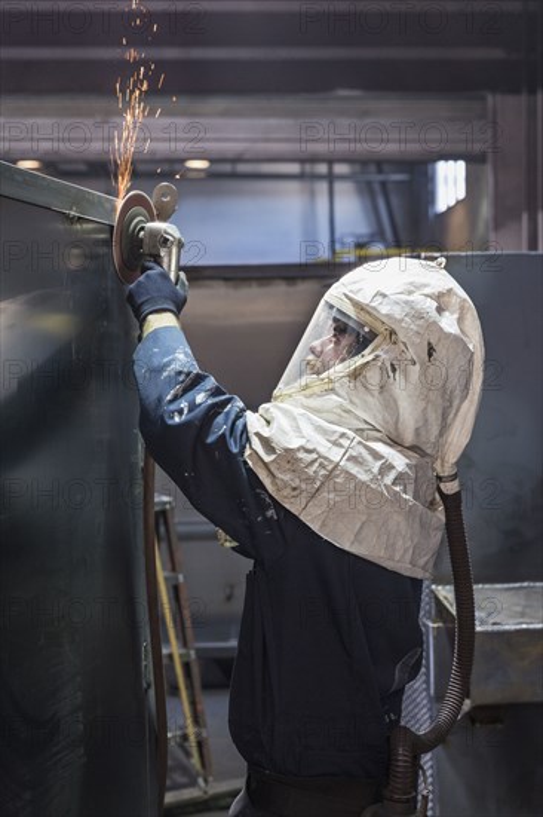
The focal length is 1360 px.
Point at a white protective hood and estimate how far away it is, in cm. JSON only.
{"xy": [379, 418], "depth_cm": 211.8}
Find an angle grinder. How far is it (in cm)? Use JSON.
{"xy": [147, 233], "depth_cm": 216.1}
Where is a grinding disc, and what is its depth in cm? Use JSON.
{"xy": [131, 235], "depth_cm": 214.8}
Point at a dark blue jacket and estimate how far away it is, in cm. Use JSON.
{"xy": [291, 590], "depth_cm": 209.8}
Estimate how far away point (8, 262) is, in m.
1.772
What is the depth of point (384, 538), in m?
2.095
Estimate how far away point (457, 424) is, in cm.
226.3
